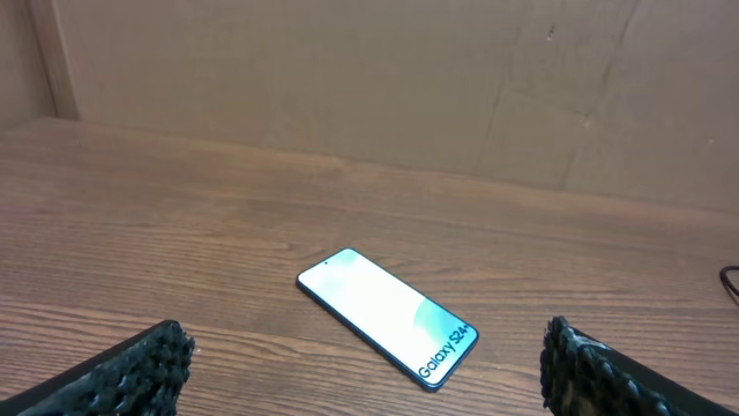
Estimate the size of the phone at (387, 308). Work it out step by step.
Actual size: about 15.7 cm
Endpoints: (326, 259), (458, 366)
Size in the image = sqrt((458 - 326)^2 + (366 - 259)^2) = 170 px
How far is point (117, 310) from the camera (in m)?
0.301
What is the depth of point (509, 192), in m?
0.587
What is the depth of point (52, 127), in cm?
59.9
